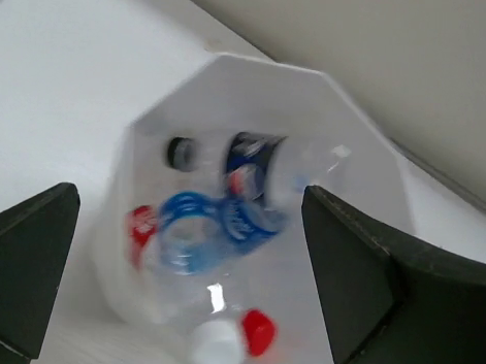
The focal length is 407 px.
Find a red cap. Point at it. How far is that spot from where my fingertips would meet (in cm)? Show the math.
Where the fingertips would meet: pixel (188, 194), depth: about 14.9 cm
Red cap: pixel (260, 331), depth: about 31.2 cm
Forward = object depth - fingertip depth = 31.2 - 14.9 = 16.3 cm
Right of the fingertips: about 5.0 cm
Down from the fingertips: about 12.5 cm
Straight-line distance = sqrt(forward^2 + right^2 + down^2) = sqrt(16.3^2 + 5.0^2 + 12.5^2) = 21.1 cm
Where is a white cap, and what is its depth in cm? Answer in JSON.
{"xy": [213, 351], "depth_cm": 22.5}
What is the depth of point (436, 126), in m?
0.671
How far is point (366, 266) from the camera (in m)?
0.090
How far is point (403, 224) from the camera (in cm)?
29.3
